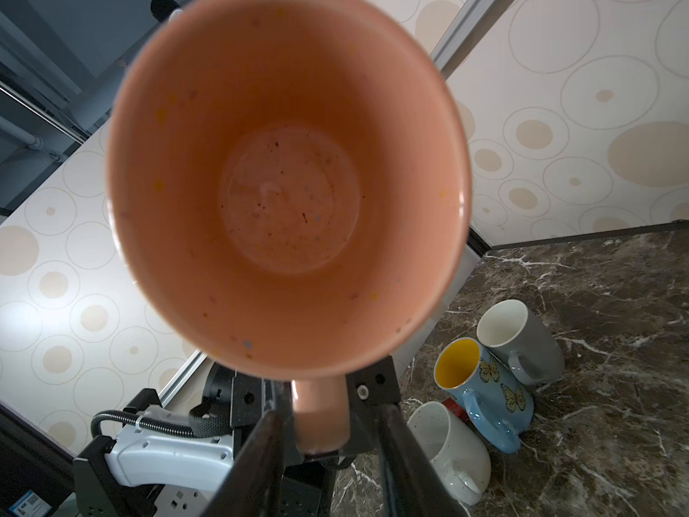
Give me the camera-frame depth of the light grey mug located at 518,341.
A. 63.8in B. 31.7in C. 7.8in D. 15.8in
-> D
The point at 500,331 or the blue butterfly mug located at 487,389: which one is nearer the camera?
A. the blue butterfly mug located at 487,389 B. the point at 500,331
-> A
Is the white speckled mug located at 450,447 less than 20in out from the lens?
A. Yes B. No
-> A
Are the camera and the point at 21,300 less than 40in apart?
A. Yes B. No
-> A
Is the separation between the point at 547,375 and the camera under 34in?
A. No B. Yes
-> B
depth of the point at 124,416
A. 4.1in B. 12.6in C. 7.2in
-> B
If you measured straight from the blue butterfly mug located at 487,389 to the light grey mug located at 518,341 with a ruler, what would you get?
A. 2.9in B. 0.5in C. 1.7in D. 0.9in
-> A
